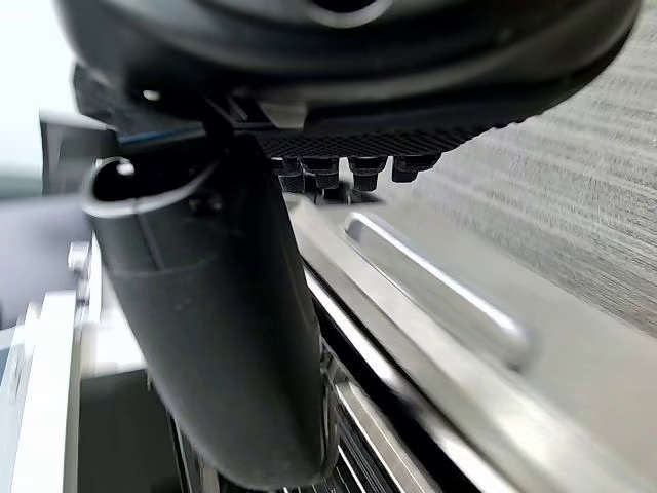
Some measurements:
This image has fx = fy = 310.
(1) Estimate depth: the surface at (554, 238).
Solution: 0.617 m.
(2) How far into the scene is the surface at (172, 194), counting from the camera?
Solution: 0.047 m.
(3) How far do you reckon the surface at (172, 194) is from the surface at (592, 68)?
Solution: 0.077 m.
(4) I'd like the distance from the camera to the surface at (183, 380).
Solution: 0.065 m.
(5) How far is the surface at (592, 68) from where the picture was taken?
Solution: 0.056 m.
